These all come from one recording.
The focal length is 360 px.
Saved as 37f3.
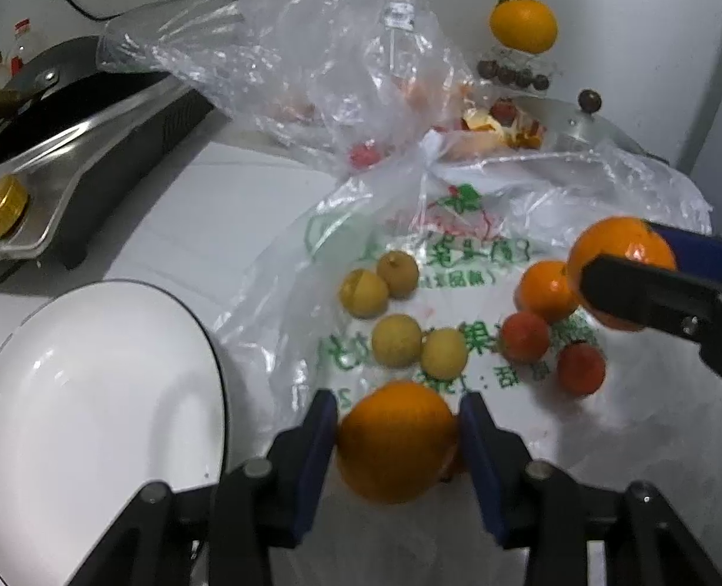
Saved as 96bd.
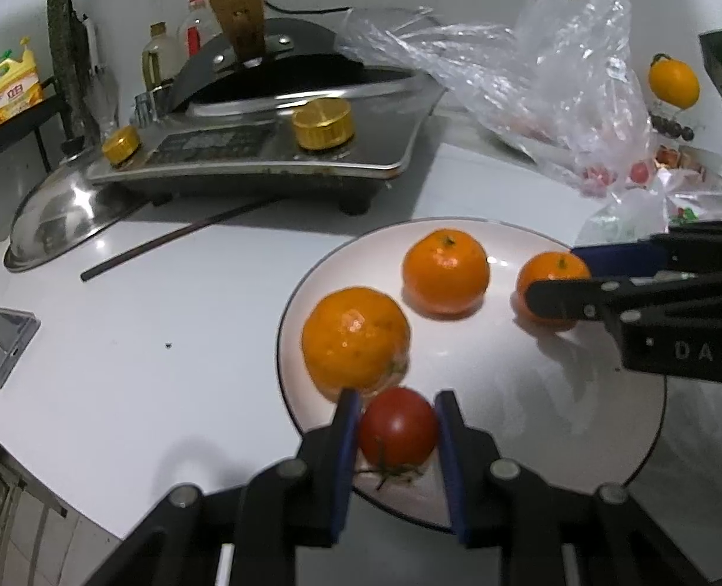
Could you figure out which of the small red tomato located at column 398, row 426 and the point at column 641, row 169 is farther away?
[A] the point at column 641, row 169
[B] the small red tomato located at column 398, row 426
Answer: [A]
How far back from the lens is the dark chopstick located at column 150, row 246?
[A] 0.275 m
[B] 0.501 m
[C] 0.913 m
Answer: [A]
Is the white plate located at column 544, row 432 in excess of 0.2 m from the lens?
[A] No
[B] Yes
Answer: [A]
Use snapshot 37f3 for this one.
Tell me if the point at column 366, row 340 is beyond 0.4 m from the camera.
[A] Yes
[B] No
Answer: [B]
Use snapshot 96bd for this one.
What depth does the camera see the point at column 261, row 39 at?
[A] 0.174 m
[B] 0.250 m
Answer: [B]
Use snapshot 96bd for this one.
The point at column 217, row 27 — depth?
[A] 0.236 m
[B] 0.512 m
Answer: [B]
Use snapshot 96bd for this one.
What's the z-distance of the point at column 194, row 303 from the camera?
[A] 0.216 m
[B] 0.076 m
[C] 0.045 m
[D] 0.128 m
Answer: [A]
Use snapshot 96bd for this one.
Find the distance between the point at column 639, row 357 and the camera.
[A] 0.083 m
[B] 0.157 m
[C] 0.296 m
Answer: [A]
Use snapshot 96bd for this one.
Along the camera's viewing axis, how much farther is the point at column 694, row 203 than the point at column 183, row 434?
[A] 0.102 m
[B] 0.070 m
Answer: [B]
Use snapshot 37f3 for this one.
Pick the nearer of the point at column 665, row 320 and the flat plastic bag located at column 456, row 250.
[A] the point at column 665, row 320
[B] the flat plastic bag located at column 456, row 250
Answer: [A]
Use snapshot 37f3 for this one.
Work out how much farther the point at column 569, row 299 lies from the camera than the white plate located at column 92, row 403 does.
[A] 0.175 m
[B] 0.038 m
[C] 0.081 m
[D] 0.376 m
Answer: [B]
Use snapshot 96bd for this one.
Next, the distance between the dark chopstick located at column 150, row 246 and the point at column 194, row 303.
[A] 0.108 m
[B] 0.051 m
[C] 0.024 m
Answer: [A]
